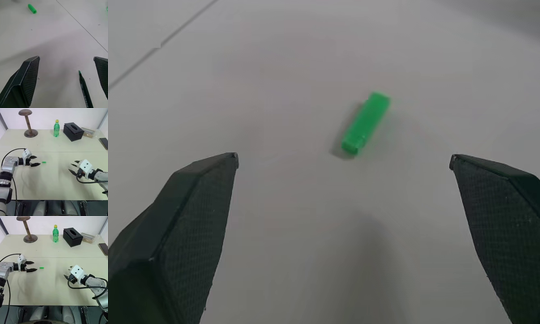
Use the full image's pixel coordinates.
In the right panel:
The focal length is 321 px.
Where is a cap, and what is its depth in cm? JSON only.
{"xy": [364, 123], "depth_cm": 15.3}
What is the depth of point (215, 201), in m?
0.082
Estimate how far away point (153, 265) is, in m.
0.055
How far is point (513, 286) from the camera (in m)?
0.070
